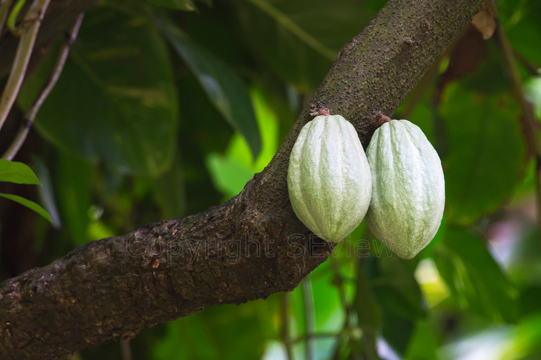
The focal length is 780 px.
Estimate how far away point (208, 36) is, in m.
1.501
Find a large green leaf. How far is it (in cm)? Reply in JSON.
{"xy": [113, 96], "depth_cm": 124.9}
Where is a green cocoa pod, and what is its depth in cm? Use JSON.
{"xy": [404, 188], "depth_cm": 76.9}
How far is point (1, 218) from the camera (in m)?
1.382
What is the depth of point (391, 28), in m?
0.819
